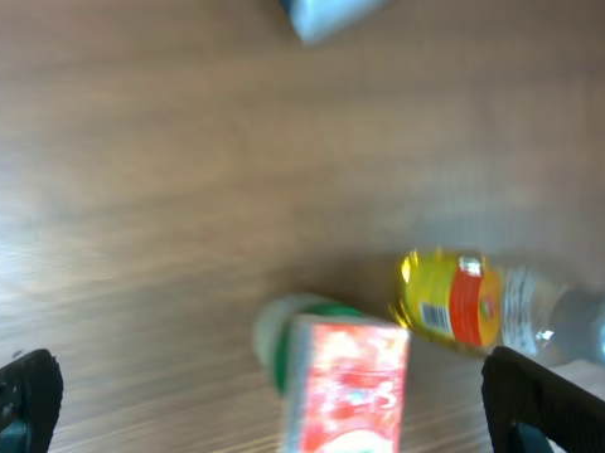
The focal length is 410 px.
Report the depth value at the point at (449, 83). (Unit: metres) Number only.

0.347

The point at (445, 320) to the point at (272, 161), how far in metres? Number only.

0.160

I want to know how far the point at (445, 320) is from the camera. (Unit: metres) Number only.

0.251

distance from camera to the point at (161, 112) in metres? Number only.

0.287

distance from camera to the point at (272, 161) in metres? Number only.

0.305

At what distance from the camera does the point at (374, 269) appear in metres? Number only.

0.320

